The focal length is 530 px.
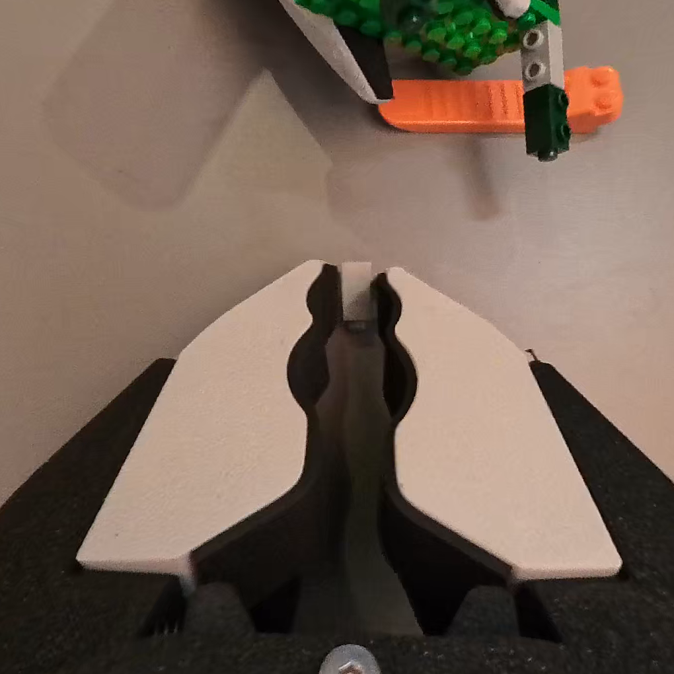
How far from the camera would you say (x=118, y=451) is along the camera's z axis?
79 millimetres

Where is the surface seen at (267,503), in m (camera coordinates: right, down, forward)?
(-0.009, 0.021, 0.071)

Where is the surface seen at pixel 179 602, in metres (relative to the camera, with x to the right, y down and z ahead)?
(-0.018, 0.030, 0.064)

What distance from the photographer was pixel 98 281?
0.148m

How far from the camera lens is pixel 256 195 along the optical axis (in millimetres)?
155

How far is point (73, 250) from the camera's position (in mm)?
150

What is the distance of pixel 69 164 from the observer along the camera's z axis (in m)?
0.155

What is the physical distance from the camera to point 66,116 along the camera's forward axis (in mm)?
158

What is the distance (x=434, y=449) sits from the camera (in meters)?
0.078

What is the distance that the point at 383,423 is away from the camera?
14.3 centimetres

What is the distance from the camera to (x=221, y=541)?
0.067m

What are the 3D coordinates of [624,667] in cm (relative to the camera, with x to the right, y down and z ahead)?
(2.9, 3.3, 5.5)
